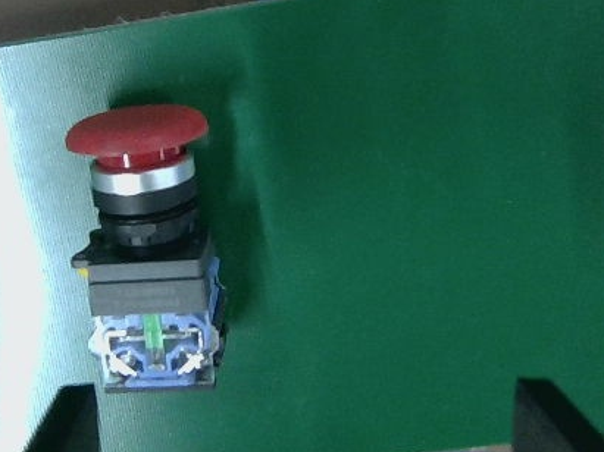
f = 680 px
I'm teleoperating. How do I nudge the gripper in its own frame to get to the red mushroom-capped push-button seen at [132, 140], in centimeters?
left by 4.4, then up by 6.0, then forward by 2.7
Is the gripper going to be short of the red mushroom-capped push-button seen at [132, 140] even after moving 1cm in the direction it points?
Yes.
